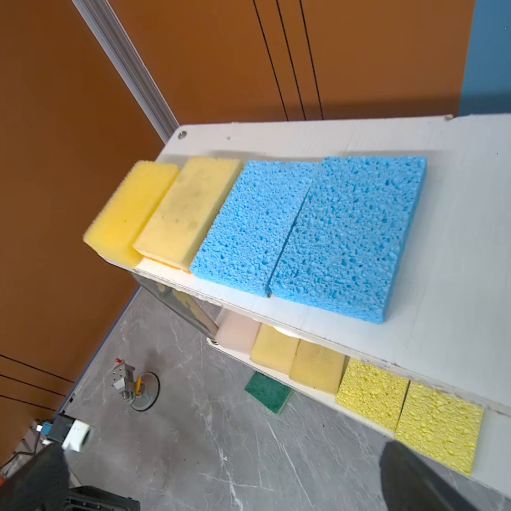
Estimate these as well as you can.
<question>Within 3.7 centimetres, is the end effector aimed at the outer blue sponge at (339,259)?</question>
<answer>no</answer>
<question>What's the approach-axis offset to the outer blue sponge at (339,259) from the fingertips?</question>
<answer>13.8 centimetres</answer>
